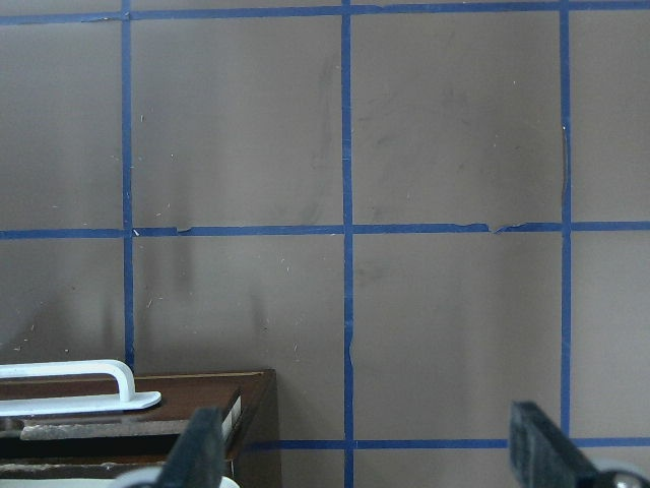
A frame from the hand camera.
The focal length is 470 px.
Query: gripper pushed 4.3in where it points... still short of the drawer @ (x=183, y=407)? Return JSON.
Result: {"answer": true}
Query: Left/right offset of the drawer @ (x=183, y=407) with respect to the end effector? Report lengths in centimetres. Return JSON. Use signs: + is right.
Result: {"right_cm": -14.2}
